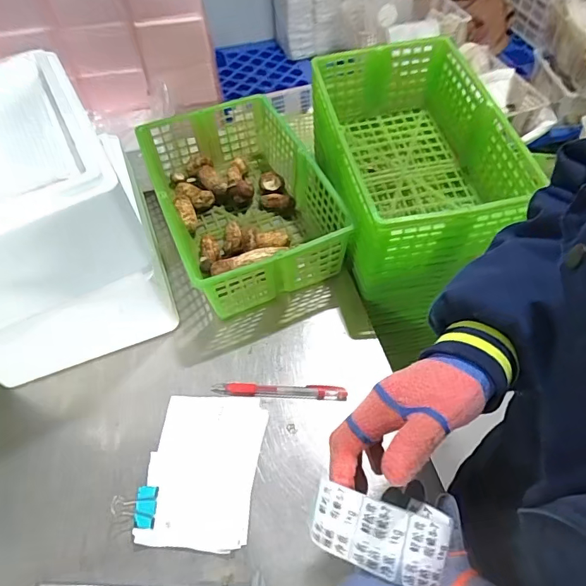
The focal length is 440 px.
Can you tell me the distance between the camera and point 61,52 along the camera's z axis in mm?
1618

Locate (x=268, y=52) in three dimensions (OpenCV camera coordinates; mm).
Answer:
(-112, -1107, 2053)

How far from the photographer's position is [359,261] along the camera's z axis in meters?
0.60

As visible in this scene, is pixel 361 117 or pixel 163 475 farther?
pixel 361 117

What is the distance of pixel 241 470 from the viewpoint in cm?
47.7

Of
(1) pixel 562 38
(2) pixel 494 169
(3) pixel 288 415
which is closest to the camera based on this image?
(3) pixel 288 415

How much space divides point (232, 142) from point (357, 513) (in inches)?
25.01

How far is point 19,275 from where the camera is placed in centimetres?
42.2

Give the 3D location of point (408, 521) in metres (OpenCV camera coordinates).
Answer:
(0.072, 0.144, 0.271)

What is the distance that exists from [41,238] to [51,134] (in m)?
0.13

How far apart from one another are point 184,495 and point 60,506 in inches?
5.21

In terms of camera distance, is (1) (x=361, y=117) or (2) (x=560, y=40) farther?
(2) (x=560, y=40)

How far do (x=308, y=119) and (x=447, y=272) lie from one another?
3.350ft

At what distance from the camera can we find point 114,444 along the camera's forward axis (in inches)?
19.79

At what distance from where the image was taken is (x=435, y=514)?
28.0 centimetres

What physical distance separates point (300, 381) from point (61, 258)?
290 millimetres

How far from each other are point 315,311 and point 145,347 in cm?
22.7

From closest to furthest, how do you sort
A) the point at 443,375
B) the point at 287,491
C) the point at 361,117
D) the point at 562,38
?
the point at 443,375 < the point at 287,491 < the point at 361,117 < the point at 562,38

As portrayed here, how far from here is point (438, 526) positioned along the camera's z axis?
272mm

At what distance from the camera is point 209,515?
450 millimetres

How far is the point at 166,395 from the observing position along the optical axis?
1.740ft

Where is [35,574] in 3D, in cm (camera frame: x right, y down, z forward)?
(-25.3, 27.7, 43.1)

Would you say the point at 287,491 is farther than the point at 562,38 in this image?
No
